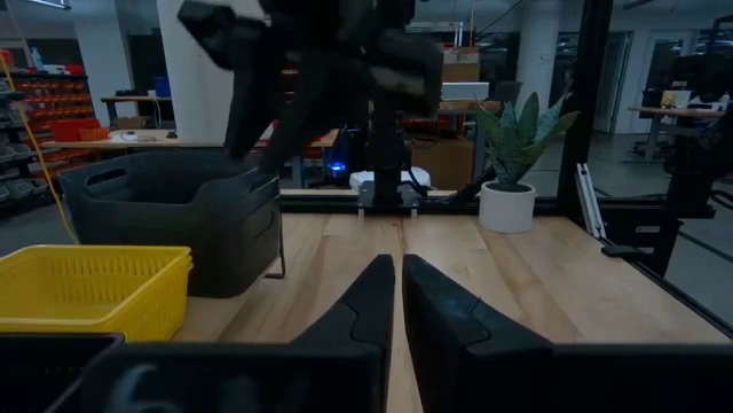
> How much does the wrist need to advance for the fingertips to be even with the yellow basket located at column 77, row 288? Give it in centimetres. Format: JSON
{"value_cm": 21.0}
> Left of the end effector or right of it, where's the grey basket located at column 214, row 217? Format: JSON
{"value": "left"}
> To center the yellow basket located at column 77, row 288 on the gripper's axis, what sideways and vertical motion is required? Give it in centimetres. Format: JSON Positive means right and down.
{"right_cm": -29.4, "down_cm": 13.7}
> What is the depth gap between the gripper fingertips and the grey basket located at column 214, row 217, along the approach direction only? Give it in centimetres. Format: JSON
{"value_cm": 24.7}
